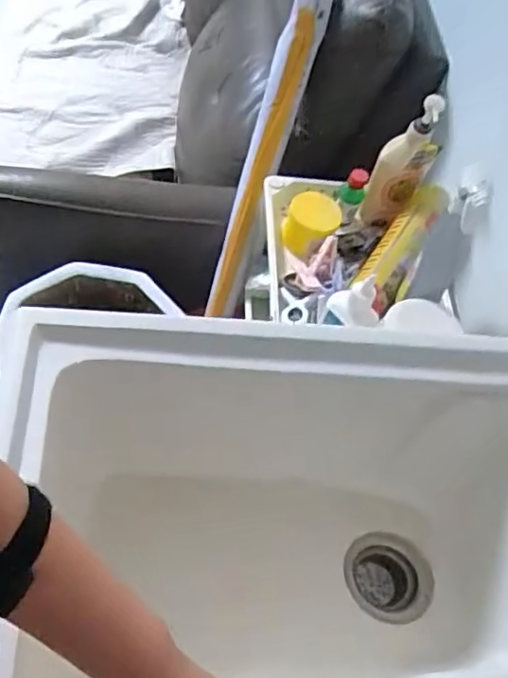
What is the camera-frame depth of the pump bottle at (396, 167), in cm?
95.5
